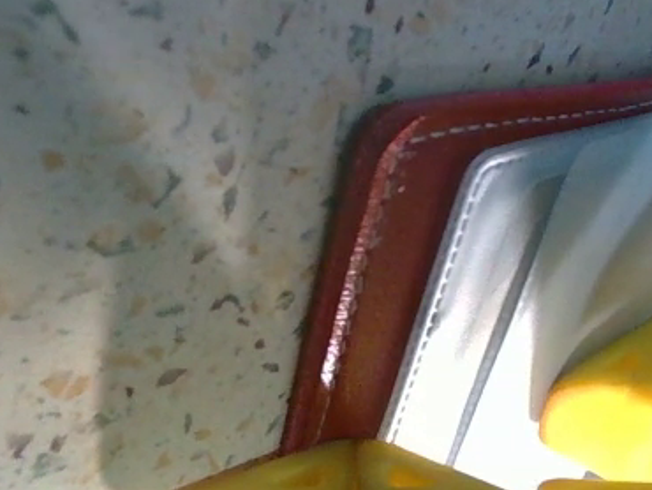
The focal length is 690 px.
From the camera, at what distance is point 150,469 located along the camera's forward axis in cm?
7.1

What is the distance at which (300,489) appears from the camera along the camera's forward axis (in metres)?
0.076

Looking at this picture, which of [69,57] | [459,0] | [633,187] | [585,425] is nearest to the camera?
[69,57]

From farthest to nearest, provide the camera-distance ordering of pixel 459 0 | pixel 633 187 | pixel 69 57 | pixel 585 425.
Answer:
pixel 585 425, pixel 633 187, pixel 459 0, pixel 69 57

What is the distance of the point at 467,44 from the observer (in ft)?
0.234

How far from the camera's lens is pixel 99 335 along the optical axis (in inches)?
2.26

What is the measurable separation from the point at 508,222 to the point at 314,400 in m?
0.031

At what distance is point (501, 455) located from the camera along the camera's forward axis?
0.408 feet

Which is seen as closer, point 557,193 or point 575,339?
point 557,193

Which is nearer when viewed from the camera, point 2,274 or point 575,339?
point 2,274

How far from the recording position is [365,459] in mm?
82

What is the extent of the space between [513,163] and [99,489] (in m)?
0.054

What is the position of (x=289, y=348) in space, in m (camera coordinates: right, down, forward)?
(-0.004, 0.011, 0.077)

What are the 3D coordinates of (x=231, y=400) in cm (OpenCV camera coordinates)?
(-1.0, 1.7, 7.4)

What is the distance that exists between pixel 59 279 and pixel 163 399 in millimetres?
20

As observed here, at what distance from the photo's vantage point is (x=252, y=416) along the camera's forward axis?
0.079 metres

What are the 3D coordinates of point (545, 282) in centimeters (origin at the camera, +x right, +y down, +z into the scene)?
(3.2, 0.5, 9.8)

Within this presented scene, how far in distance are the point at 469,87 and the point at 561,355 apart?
6.1 centimetres

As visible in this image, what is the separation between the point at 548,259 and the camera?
3.72 inches

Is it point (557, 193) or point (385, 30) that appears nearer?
point (385, 30)

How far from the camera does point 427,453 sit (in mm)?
102

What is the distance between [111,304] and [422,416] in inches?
2.01
